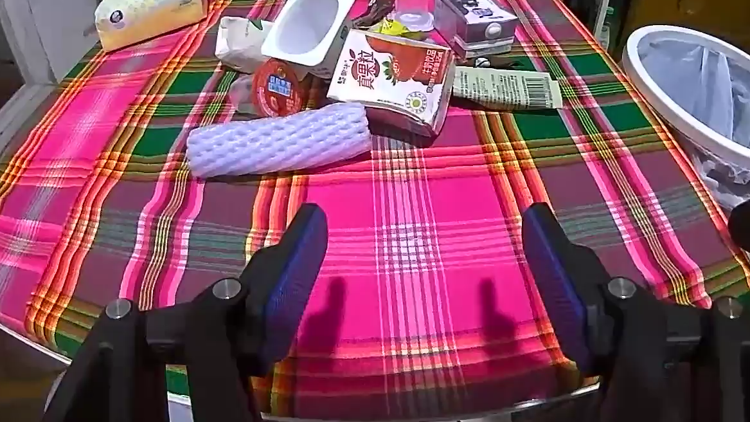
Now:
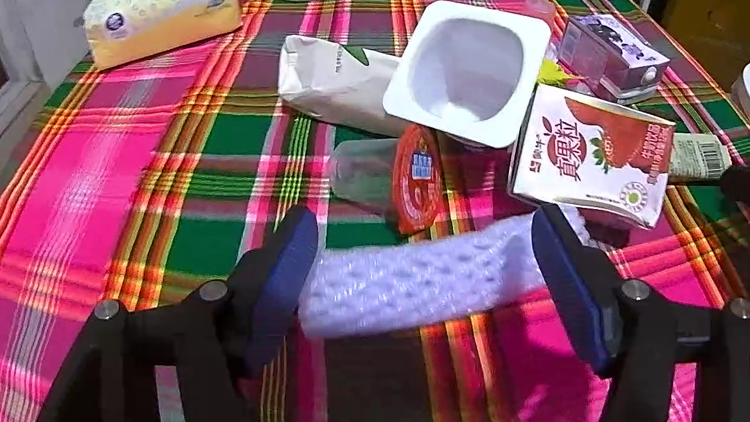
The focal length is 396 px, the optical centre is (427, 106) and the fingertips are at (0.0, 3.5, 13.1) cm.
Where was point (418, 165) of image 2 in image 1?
[275, 83]
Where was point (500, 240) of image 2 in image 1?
[303, 119]
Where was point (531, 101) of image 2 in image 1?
[340, 39]
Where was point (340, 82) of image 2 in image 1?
[247, 43]
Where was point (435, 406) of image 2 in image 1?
[255, 225]
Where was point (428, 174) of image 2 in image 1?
[286, 92]
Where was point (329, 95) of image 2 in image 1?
[242, 52]
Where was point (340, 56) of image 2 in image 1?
[248, 27]
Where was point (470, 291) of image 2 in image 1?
[280, 148]
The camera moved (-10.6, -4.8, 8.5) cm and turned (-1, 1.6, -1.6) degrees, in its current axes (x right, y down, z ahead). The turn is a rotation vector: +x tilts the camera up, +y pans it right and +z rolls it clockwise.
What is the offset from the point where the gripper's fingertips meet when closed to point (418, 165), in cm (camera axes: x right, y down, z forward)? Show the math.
Same point in image 1: (275, 83)
Lens distortion: too large to triangulate
Depth ≈ 16.6 cm
Right of the camera = (x − centre x) × depth / focal length = (418 − 427) × 16.6 / 396 = -0.4 cm
Down from the camera = (y − centre y) × depth / focal length = (165 − 106) × 16.6 / 396 = 2.5 cm
From the fingertips = (right, down, depth) − fingertips = (-0.4, 2.5, 16.6) − (0.0, 3.5, 13.1) = (-0.4, -1.0, 3.5) cm
Is that point where the fingertips would close? no
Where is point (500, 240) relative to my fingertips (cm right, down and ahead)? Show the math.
Same point in image 1: (303, 119)
Lens distortion: small
With the camera's turn undone = (303, 119) rotated by (1, -1.6, 1.6) degrees = (291, 109)
Parallax in x = 291 − 500 = -209 px
Pixels from centre = 291 − 427 = -136 px
Depth = (focal length × move right − pixels from centre × move ahead) / parallax = (396 × (-10.6) − (-136) × 8.5) / (-209) = (-4197.6 − (-1156)) / (-209) = -3041.6 / (-209) = 14.6 cm
Right of the camera ≈ 2.8 cm
Down from the camera ≈ 5.2 cm
From the fingertips = (right, down, depth) − fingertips = (2.8, 5.2, 14.6) − (0.0, 3.5, 13.1) = (2.8, 1.7, 1.5) cm
Is that point where the fingertips would close? no
